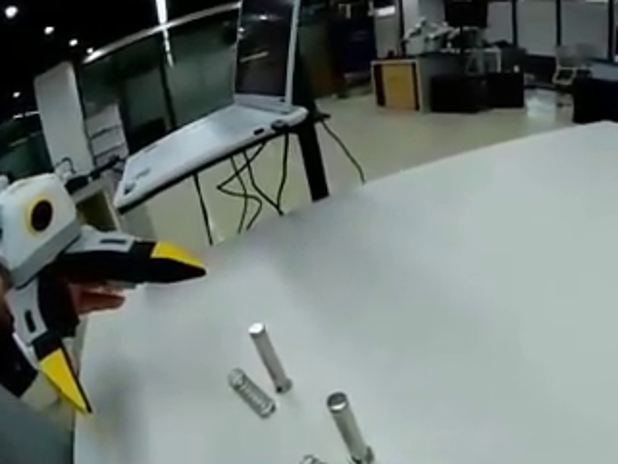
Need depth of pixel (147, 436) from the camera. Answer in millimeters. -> The depth is 297 mm.
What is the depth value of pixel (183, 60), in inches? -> About 218.3 in.
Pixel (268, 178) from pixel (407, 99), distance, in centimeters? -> Somewhere around 258.5 cm.
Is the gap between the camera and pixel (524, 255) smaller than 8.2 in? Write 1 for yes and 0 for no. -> 0
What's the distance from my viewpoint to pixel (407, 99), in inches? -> That's 197.4 in.
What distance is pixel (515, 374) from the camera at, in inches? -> About 9.7 in from the camera.
